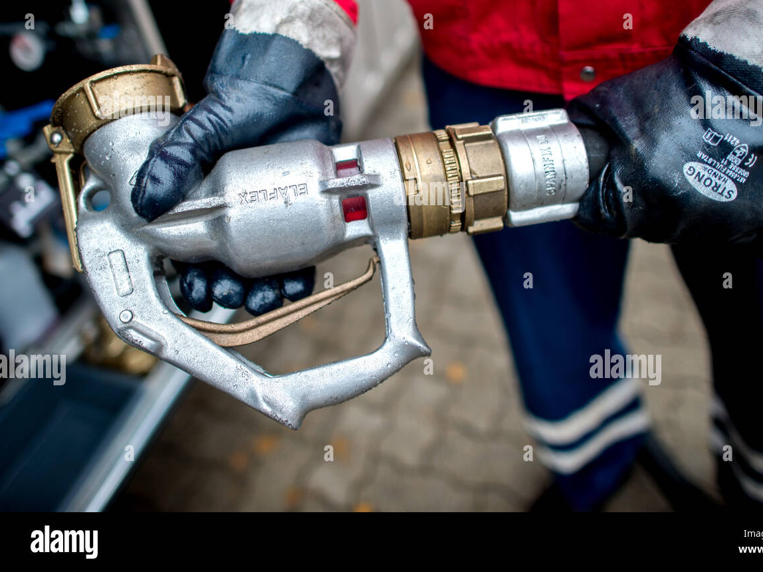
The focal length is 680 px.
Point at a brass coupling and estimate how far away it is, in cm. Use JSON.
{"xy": [101, 112], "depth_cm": 47.6}
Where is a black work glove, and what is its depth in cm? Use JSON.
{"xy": [230, 122], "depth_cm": 50.1}
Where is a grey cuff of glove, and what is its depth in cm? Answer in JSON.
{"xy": [299, 21], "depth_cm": 52.2}
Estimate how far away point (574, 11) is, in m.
0.532
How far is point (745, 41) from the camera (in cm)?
43.6
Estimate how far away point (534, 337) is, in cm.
75.0
